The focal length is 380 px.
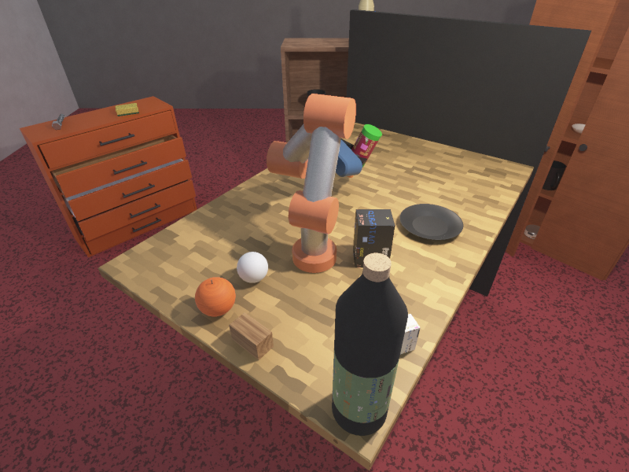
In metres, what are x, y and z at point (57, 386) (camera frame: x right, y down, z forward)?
(-0.878, 0.513, 1.299)

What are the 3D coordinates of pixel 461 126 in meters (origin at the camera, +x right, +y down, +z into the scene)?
(0.507, -0.377, 1.310)

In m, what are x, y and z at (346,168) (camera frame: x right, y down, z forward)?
(0.081, -0.171, 0.970)

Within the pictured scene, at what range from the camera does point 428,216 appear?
1017 mm

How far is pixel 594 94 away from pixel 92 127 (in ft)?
6.824

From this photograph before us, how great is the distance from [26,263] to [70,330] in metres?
0.565

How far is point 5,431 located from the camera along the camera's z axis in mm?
1181

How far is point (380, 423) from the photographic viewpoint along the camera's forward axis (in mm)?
571

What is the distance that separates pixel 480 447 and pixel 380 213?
820mm

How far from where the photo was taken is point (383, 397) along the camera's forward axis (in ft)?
1.703

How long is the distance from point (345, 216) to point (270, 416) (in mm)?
689

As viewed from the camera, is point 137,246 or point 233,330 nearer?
point 233,330

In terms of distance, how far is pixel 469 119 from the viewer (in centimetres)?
128.3

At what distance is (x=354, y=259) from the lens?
865mm

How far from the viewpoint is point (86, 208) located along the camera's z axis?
164.9 centimetres

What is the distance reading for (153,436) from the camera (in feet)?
3.819

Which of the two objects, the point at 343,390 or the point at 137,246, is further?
the point at 137,246

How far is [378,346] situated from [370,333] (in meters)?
0.022

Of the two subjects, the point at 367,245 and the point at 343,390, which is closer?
the point at 343,390

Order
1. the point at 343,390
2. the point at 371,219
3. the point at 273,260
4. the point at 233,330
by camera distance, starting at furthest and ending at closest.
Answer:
the point at 273,260
the point at 371,219
the point at 233,330
the point at 343,390

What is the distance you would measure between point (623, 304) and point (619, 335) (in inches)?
7.54

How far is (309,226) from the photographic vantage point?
2.597 feet

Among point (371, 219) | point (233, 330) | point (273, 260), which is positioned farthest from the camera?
point (273, 260)
